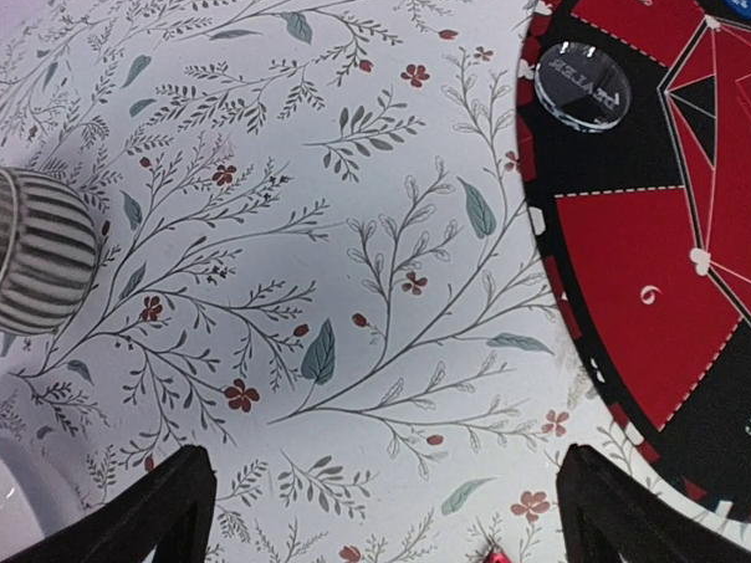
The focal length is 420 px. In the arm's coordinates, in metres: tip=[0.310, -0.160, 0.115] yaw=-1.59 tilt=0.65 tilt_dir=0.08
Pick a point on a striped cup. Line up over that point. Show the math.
Striped cup: at (44, 246)
Spot straight below the gripper: (403, 409)
Gap right in the picture ≈ -0.185 m
Gap up in the picture ≈ 0.074 m
Picture right, in the arm's axes = (cos(yaw), sin(yaw)) = (cos(-1.59), sin(-1.59)) = (-0.019, -1.000)
Picture up, in the arm's axes = (-sin(yaw), cos(yaw)) = (1.000, -0.019)
Move = gap right · picture right + gap up · picture up = -0.185 · (-0.019, -1.000) + 0.074 · (1.000, -0.019) = (0.078, 0.184) m
New position = tip + move = (0.310, -0.160) + (0.078, 0.184) = (0.388, 0.024) m
Distance to move = √(0.078² + 0.184²) = 0.200 m
Lined up before moving (within 0.02 m)? 0.200 ≥ 0.02, so no
